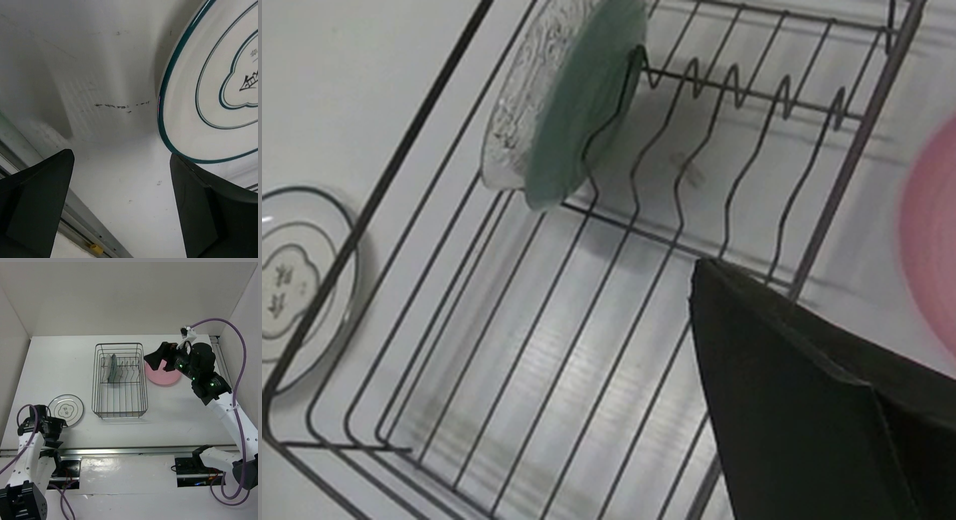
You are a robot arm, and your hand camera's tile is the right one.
> Give me the depth of the rack at 711,79. Tell me briefly.
I'd estimate 53.5 cm.
> Compared with the jaws, is the small teal-blue plate at 606,89 on the left or the right? Tell me briefly.
Easy: right.
> What's the approach distance from the fingertips to the small teal-blue plate at 606,89? Tell me briefly.
25.0 cm or so.
> Is the rack at 711,79 left or right of the robot hand? Tell me briefly.
Right, that's it.
